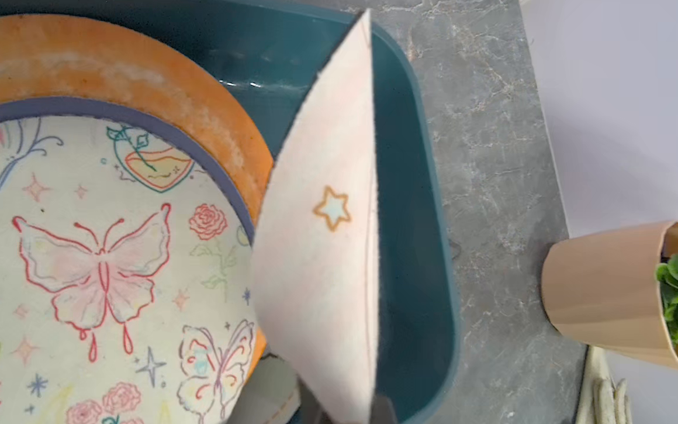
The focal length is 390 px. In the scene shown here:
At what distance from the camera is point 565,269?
1.405ft

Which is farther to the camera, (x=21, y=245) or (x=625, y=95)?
(x=625, y=95)

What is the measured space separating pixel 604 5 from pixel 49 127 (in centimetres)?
58.8

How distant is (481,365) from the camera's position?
0.385 metres

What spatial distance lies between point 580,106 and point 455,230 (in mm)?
286

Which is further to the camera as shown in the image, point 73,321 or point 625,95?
point 625,95

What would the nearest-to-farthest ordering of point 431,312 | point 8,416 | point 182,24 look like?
1. point 8,416
2. point 182,24
3. point 431,312

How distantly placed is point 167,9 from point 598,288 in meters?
0.428

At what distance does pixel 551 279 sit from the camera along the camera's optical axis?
0.439 metres

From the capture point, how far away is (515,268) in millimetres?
435

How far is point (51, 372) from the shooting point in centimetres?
18.4

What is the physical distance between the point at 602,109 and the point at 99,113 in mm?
556

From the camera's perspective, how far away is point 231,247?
0.754ft

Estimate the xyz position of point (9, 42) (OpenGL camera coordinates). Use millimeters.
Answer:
(-151, 73, -178)

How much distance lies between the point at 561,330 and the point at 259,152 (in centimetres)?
40.1

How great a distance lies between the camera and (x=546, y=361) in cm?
44.7

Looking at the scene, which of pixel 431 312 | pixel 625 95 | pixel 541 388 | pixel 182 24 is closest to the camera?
pixel 182 24

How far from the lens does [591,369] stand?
48.1 cm

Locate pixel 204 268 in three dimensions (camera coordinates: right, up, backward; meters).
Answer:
(-0.075, -0.030, -0.223)

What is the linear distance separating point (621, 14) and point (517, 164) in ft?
0.709

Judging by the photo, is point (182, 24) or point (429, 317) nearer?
point (182, 24)

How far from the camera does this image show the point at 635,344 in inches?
14.66

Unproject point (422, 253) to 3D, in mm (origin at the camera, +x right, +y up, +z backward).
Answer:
(58, -27, -274)
